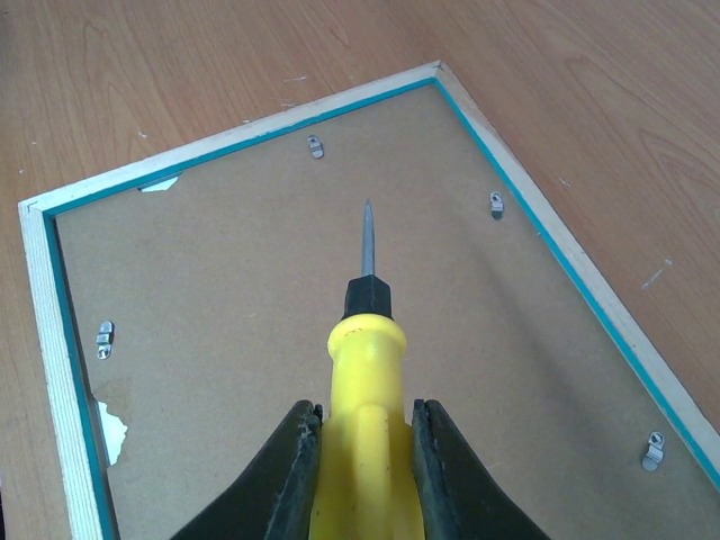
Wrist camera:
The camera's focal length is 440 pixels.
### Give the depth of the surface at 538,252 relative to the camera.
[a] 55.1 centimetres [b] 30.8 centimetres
[b] 30.8 centimetres

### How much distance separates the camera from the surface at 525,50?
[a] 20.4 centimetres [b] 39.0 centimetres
[b] 39.0 centimetres

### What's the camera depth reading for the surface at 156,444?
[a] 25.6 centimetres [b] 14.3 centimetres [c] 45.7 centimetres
[a] 25.6 centimetres

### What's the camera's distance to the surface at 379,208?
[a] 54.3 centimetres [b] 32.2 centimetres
[b] 32.2 centimetres

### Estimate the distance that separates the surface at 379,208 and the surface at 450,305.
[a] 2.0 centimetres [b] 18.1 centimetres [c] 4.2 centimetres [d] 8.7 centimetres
[d] 8.7 centimetres

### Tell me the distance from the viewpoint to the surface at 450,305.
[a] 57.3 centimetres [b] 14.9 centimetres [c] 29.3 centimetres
[c] 29.3 centimetres

